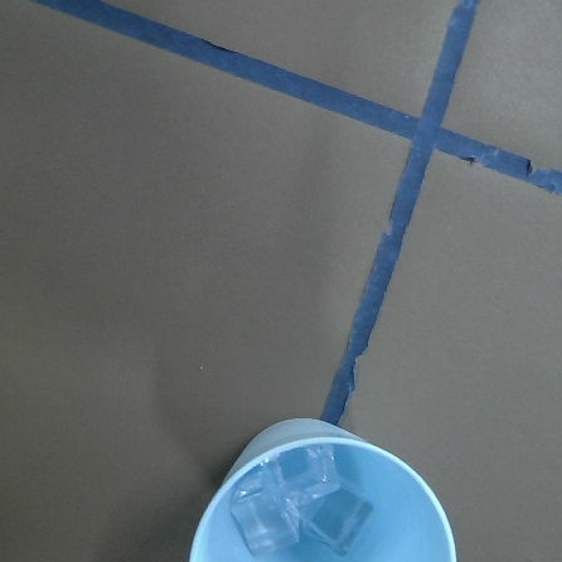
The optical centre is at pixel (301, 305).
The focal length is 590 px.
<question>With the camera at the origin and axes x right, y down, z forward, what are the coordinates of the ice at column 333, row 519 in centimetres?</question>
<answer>(1.3, 8.9, 24.3)</answer>
